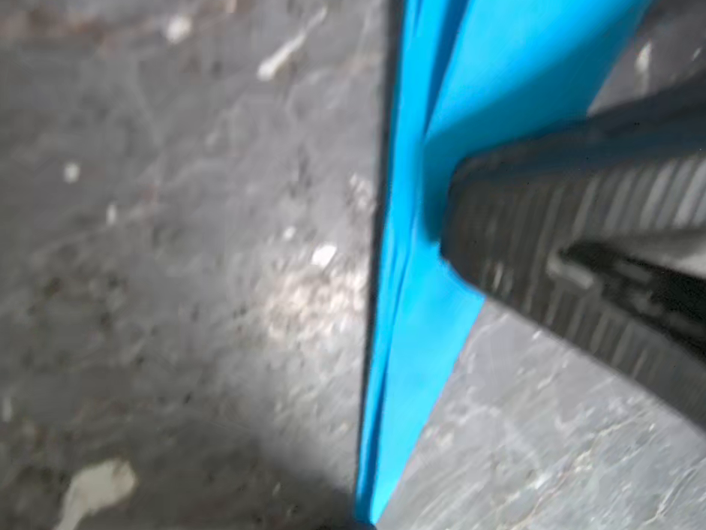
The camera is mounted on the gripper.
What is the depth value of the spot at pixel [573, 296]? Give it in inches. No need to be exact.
3
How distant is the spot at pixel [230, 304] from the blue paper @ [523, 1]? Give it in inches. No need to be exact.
2
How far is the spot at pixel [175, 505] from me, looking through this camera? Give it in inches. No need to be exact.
3
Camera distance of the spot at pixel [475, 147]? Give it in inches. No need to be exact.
3
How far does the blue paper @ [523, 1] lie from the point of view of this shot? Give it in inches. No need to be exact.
3
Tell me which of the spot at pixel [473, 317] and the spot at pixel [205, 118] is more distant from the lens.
spot at pixel [473, 317]
